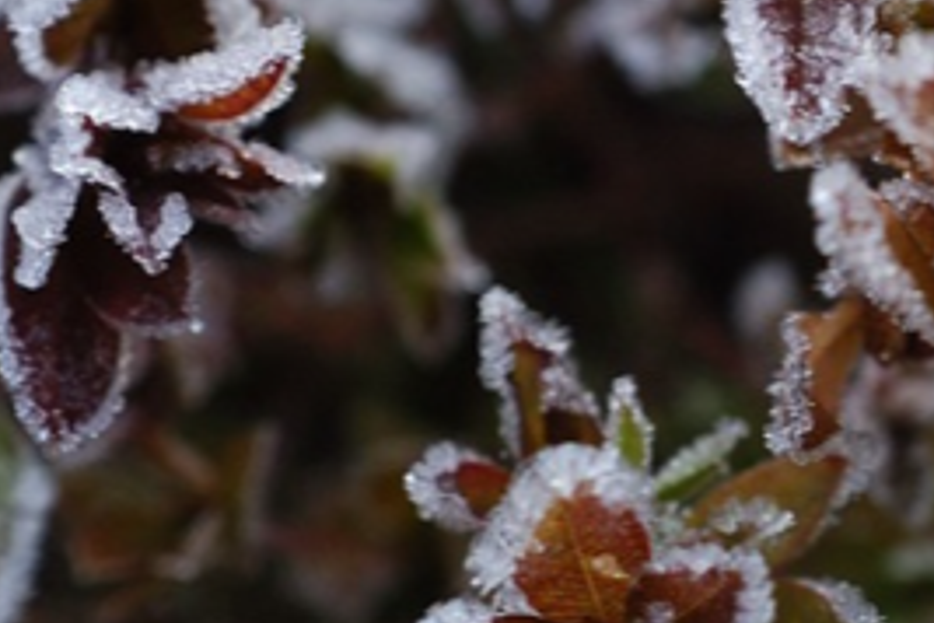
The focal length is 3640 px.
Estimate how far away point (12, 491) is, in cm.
28.2
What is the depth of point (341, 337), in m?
0.339
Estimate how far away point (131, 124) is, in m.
0.245
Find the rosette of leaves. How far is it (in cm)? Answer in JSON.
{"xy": [113, 124], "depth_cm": 24.4}
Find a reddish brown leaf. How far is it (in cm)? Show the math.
Location: (50, 341)
Endpoints: (1, 187), (85, 439)
Span in the image = sqrt((85 - 1)^2 + (439 - 187)^2) = 266 px
Actual span: about 1.8 cm
Distance = focal length * actual span / span in the image = 3640 * 1.8 / 266 = 24.6 cm
